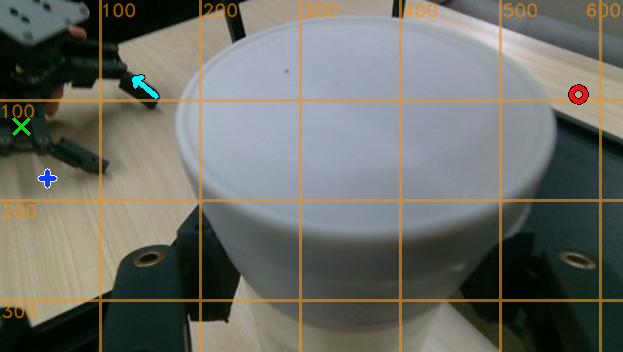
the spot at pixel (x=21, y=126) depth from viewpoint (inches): 9.8
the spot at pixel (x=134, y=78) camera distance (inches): 12.4
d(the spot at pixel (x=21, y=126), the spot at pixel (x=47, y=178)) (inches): 1.8
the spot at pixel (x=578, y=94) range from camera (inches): 12.5
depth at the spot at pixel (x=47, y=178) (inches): 10.7
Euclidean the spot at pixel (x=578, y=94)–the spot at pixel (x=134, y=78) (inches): 17.4
